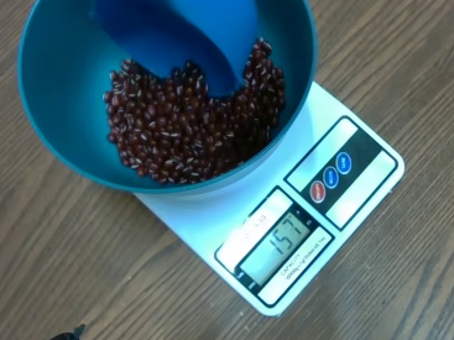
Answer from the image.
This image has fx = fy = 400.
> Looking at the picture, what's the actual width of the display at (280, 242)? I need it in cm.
2.2
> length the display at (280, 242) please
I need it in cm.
5.2
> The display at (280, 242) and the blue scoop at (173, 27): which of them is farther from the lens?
display
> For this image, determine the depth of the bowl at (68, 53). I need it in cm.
25.3
